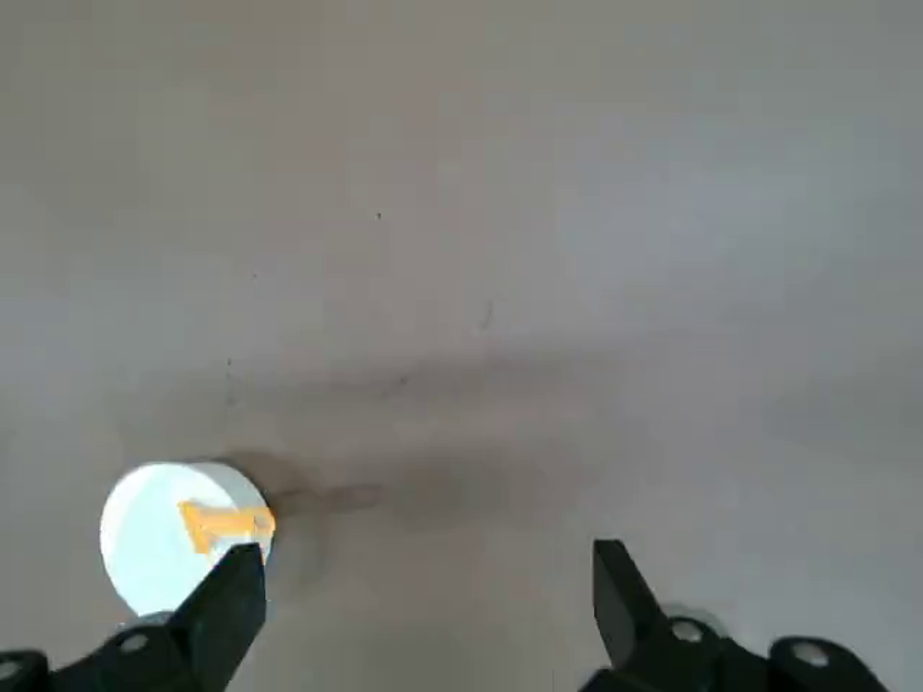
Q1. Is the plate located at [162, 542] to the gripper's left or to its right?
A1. left

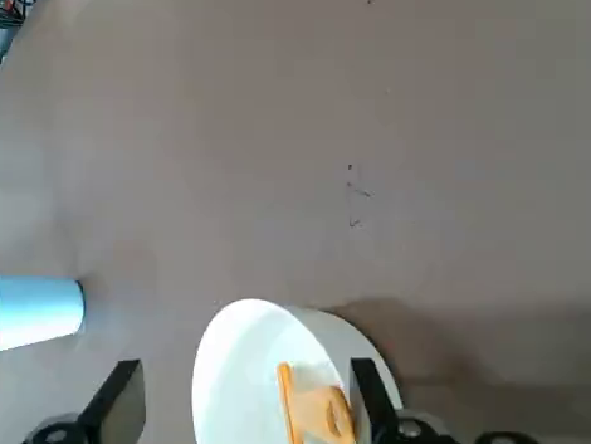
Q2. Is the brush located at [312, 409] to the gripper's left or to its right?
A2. right

